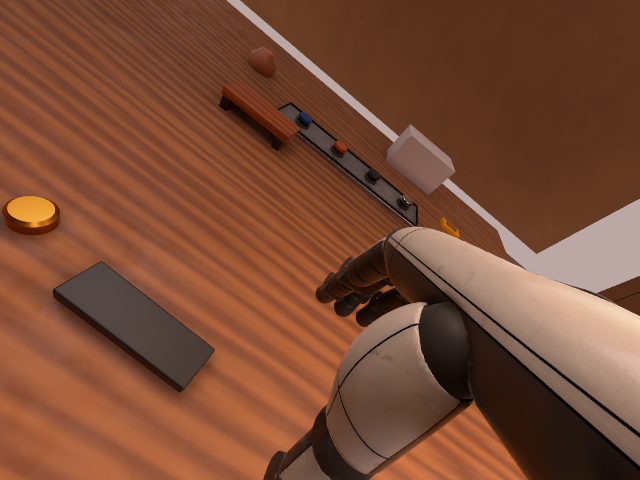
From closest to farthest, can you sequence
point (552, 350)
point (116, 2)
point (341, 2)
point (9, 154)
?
1. point (552, 350)
2. point (9, 154)
3. point (116, 2)
4. point (341, 2)

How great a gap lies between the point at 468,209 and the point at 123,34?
1.370 m

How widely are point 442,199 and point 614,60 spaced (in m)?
4.041

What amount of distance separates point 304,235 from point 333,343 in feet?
0.695

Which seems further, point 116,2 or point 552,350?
point 116,2

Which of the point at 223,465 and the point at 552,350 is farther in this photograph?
the point at 223,465

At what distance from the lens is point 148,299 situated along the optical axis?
0.313m

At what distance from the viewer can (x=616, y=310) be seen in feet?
0.238

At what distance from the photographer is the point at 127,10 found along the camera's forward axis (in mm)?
682

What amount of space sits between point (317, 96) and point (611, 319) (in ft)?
3.829

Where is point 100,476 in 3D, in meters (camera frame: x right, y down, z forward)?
(-0.180, 0.194, 0.231)

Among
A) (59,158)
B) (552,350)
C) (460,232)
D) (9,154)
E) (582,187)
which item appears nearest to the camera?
(552,350)

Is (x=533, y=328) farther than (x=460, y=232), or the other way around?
(x=460, y=232)

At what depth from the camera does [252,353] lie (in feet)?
1.181

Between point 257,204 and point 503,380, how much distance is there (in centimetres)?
49.8

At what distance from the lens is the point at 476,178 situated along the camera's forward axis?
4.420 meters

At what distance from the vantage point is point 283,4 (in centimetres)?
383.2

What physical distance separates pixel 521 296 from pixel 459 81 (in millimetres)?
4644

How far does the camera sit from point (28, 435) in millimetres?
223

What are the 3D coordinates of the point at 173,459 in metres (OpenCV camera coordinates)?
(-0.136, 0.204, 0.261)

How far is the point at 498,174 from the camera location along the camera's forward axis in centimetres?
429.9

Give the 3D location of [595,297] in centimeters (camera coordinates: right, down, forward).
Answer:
(7.8, 1.6, 7.9)

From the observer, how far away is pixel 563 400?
0.200 ft
